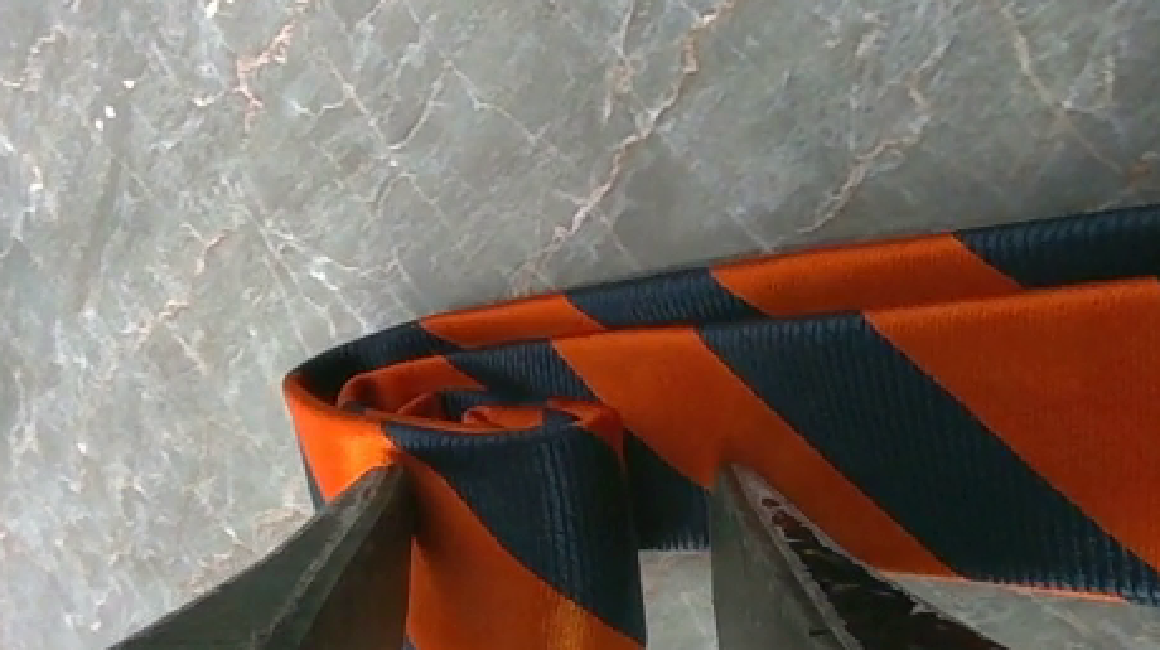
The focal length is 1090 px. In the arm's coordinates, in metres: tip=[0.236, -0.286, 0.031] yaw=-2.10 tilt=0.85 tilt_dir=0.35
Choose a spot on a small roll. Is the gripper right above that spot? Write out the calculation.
Small roll: pixel (510, 507)
Where the gripper would land: (560, 494)
Error right in the image ≈ 0.000 m
Error up in the image ≈ 0.002 m
Image right, in the arm's axes = (cos(yaw), sin(yaw)) = (cos(-2.10), sin(-2.10)) = (-0.505, -0.863)
Image up, in the arm's axes = (-sin(yaw), cos(yaw)) = (0.863, -0.505)
Move = error right × image right + error up × image up = 0.000 × (-0.505, -0.863) + 0.002 × (0.863, -0.505) = (0.002, -0.001) m
New position = tip + move = (0.236, -0.286) + (0.002, -0.001) = (0.238, -0.287) m
Distance to move = √(0.002² + (-0.001)²) = 0.002 m
Lined up (within 0.02 m)? 0.002 < 0.02, so yes
